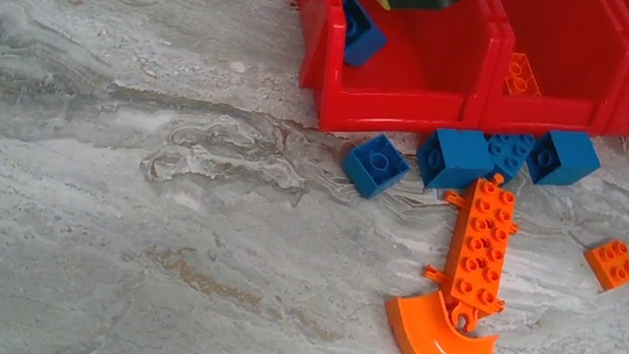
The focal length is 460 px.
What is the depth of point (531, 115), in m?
0.34
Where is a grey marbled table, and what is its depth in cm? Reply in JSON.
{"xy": [170, 273], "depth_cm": 26.4}
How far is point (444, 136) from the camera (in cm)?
31.9
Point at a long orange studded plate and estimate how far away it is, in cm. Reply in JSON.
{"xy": [482, 246], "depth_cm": 30.4}
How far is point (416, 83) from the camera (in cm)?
36.9
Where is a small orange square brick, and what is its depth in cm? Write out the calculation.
Position in the image: (612, 263)
Edges: (601, 244), (624, 283)
Span in pixels = sqrt((624 - 601)^2 + (283 - 244)^2) = 45 px
Actual span: about 3.3 cm
Depth = focal length * actual span / span in pixels = 460 * 3.3 / 45 = 33.7 cm
